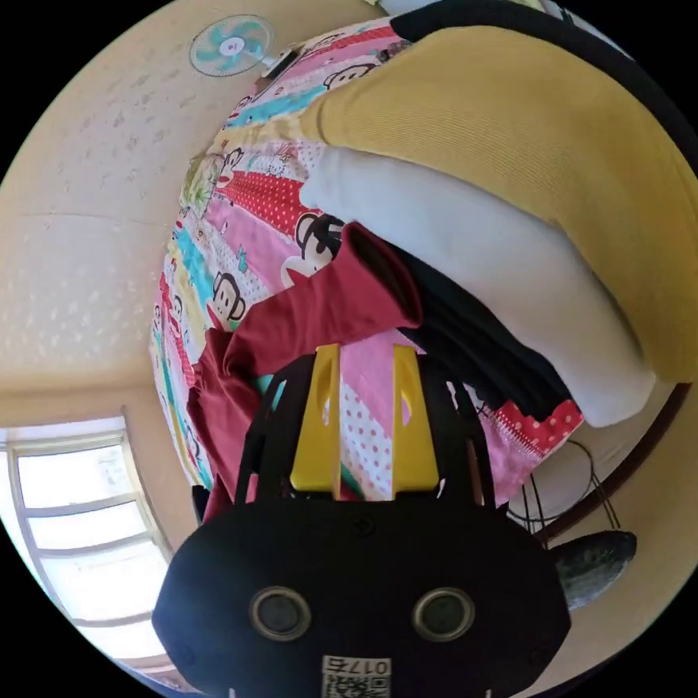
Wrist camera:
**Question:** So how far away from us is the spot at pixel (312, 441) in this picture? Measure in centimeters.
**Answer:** approximately 7cm

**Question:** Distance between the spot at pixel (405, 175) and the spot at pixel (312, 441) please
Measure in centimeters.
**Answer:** approximately 15cm

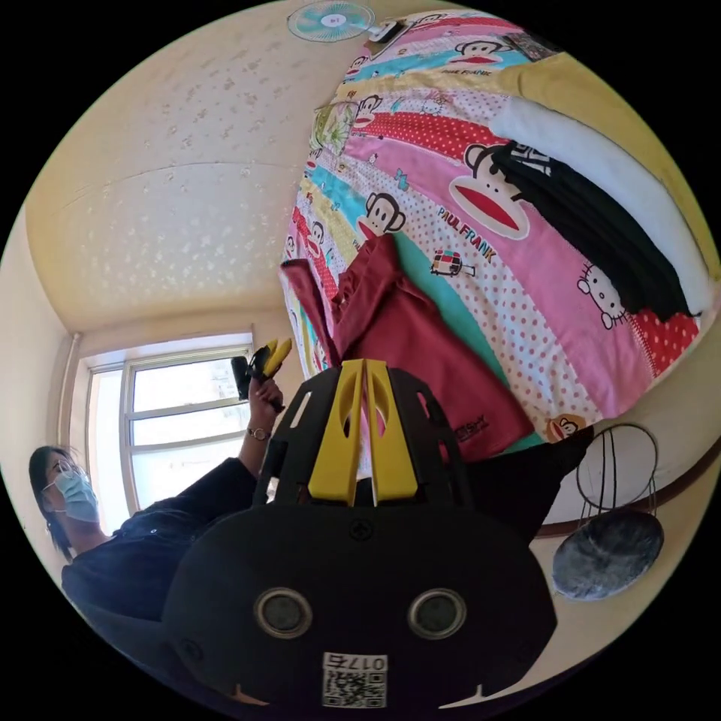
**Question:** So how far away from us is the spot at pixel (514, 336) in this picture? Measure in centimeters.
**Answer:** approximately 26cm

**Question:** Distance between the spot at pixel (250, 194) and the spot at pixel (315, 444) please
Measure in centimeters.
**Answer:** approximately 155cm

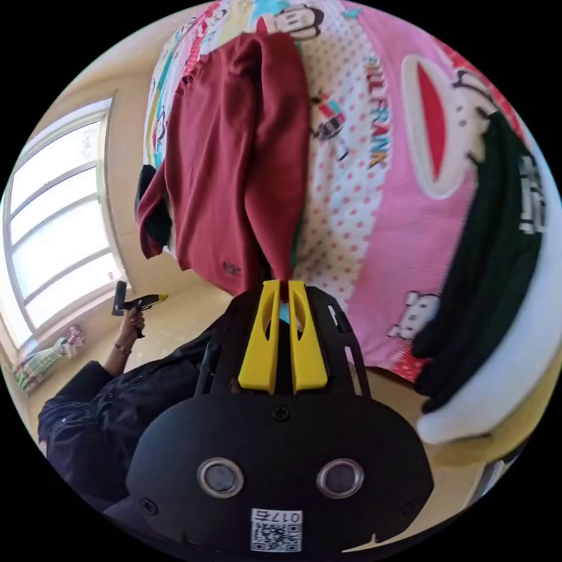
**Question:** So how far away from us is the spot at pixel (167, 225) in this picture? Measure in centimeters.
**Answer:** approximately 53cm

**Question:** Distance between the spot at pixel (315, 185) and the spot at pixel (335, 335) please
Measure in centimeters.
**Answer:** approximately 18cm

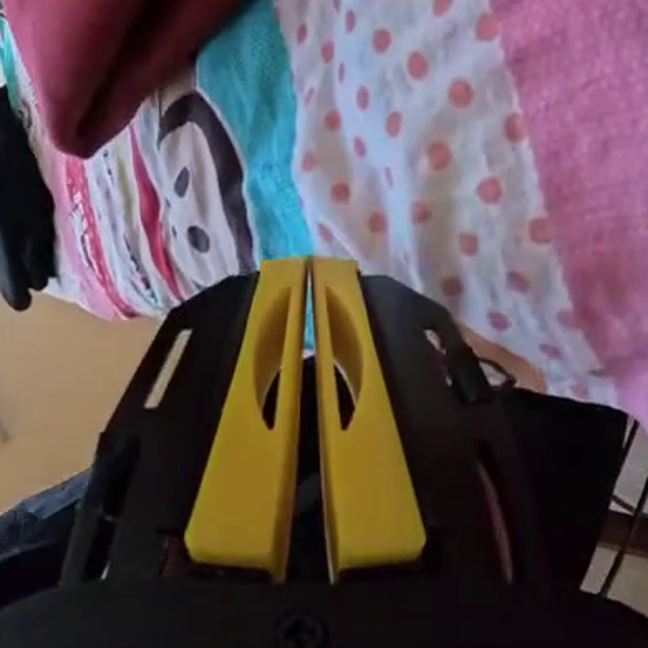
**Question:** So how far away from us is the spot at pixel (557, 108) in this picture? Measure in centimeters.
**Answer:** approximately 10cm

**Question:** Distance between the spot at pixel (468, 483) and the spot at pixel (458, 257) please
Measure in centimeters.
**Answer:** approximately 9cm

